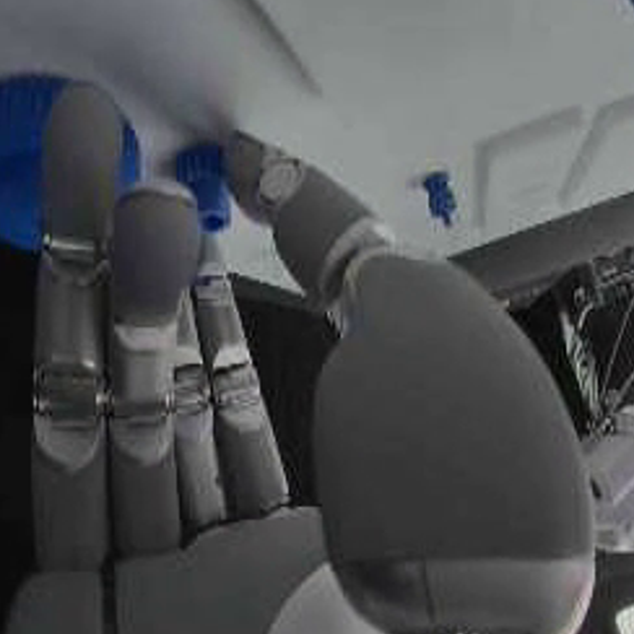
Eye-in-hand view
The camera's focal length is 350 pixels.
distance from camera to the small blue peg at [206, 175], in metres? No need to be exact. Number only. 0.11
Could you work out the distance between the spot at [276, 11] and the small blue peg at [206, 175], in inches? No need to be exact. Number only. 2
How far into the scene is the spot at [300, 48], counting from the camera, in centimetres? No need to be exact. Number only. 8
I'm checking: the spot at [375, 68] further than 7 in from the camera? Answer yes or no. No.
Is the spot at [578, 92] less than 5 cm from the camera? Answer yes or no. No.
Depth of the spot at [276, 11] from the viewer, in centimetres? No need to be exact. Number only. 6
